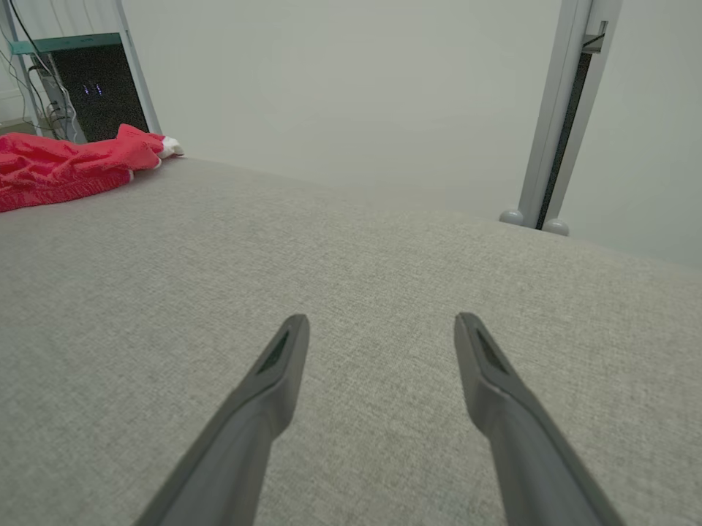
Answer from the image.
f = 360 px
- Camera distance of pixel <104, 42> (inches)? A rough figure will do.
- 59 inches
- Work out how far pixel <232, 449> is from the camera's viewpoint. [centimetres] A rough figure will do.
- 7 centimetres
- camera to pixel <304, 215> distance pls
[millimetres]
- 311 millimetres
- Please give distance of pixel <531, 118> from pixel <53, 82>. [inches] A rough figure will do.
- 66 inches
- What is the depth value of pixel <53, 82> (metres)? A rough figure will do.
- 1.40 metres
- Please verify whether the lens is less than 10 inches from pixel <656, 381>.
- Yes
